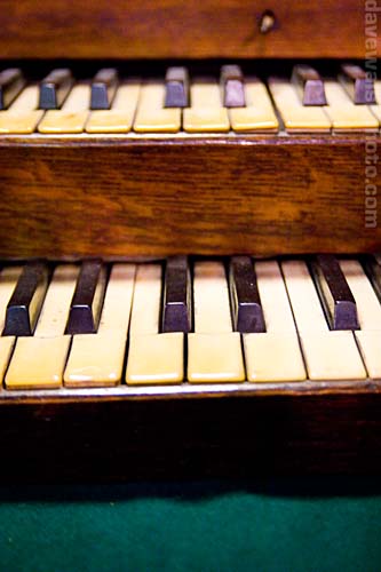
distance from camera to the white key located at (46, 338) (millimetres):
411
range the black key located at (245, 296) to the white key located at (46, 338) (millimetres):
83
the black key located at (245, 296) camera depth (millimetres):
423
